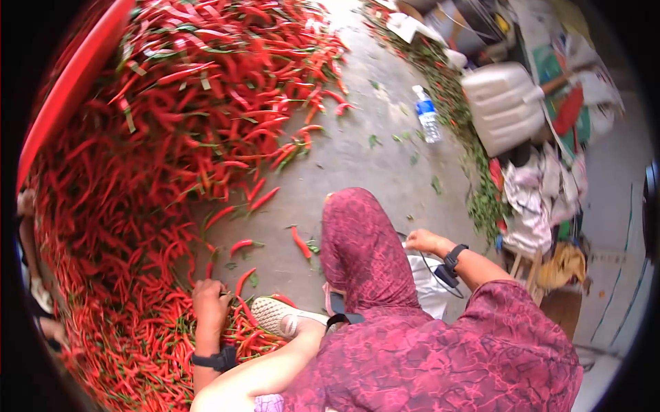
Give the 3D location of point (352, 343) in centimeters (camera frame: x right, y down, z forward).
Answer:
(1.7, 15.0, 20.7)

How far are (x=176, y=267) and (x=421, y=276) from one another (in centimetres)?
69.2

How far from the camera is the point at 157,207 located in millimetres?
331

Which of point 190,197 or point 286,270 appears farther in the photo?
point 286,270

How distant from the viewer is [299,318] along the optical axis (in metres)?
0.463

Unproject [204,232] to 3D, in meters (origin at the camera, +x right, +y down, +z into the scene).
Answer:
(-0.309, 0.047, 0.419)

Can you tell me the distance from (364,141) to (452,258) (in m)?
0.387

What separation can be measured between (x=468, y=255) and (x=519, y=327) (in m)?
0.253

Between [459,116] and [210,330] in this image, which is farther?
[459,116]

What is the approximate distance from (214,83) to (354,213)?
371 mm

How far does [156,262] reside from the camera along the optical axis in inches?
13.57

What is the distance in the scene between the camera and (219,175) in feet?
1.235

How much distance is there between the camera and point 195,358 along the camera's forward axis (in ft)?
0.884

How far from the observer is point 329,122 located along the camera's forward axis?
52.4 cm

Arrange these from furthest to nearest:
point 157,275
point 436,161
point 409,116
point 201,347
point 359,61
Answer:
point 436,161 > point 409,116 > point 359,61 > point 157,275 > point 201,347

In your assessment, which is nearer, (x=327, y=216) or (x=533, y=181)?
(x=327, y=216)

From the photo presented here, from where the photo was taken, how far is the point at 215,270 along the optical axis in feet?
1.449

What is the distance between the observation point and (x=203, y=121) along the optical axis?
31.0 centimetres

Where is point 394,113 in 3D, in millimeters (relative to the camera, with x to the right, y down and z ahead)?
(182, -316, 610)

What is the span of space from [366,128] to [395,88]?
216 mm

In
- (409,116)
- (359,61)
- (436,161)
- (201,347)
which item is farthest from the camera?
(436,161)

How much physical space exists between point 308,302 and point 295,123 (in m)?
0.463

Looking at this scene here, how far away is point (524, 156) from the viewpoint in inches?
27.82
